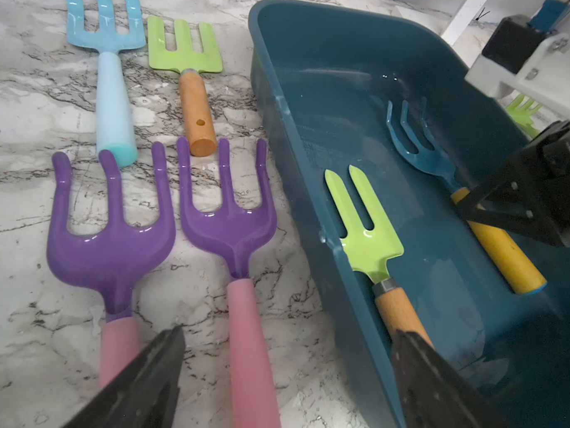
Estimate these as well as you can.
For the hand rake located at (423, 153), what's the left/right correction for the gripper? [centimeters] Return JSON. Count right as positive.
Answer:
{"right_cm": 15.2}
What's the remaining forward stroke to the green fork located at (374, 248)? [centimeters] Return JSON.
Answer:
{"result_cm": 11.6}
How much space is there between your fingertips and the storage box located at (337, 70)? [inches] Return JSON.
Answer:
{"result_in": 12.1}
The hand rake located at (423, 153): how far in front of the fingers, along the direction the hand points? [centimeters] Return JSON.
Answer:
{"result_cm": 22.8}
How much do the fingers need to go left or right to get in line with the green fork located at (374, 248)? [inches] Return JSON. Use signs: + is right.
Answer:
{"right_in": 2.8}
